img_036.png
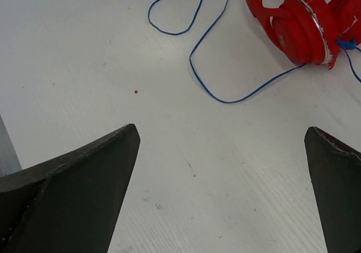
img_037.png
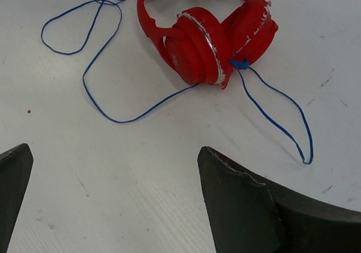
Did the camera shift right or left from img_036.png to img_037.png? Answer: right
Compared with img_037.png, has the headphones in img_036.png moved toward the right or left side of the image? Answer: right
